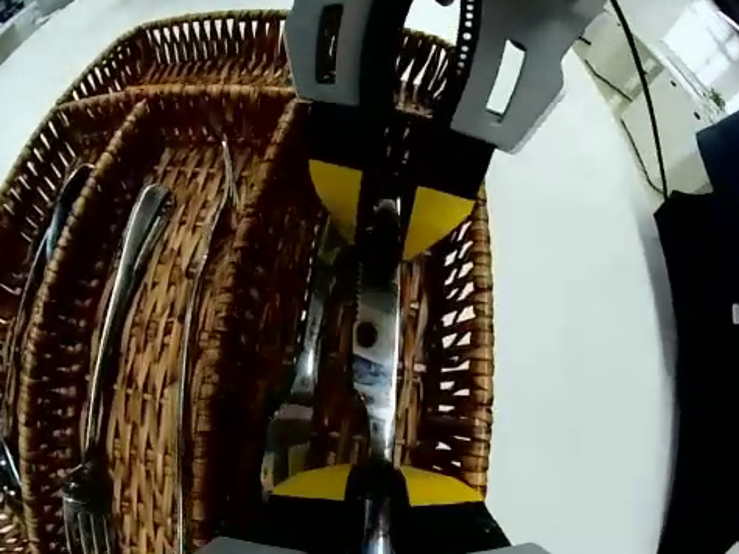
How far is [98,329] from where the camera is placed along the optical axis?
0.112 meters

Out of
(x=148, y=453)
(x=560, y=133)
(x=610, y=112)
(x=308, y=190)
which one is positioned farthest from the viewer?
(x=610, y=112)

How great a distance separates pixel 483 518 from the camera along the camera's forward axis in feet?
0.202

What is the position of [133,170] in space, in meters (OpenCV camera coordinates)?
(-0.124, -0.059, 0.133)

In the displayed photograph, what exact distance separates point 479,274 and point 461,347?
2.8 cm

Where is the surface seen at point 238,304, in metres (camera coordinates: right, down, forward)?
(-0.043, 0.008, 0.103)

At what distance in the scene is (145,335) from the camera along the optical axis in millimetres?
118

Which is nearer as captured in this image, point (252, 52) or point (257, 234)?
point (257, 234)

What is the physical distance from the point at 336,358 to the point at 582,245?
18.8 centimetres

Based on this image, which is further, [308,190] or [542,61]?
[308,190]

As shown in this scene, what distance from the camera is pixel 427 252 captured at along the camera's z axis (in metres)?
0.158

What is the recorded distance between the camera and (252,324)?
121mm

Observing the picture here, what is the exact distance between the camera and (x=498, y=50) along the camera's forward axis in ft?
0.229

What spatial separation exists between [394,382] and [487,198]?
0.133 m

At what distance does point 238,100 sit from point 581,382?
0.241 metres

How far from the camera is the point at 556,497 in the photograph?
0.131 metres

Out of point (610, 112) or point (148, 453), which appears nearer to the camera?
point (148, 453)

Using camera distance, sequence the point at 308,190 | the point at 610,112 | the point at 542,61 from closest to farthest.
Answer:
1. the point at 542,61
2. the point at 308,190
3. the point at 610,112

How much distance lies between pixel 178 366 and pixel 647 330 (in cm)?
30.8

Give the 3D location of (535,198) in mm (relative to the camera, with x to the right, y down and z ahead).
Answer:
(115, -57, 204)

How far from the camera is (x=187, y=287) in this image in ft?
0.423

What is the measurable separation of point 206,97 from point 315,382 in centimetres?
14.4

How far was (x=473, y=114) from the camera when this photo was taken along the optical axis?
3.52 inches
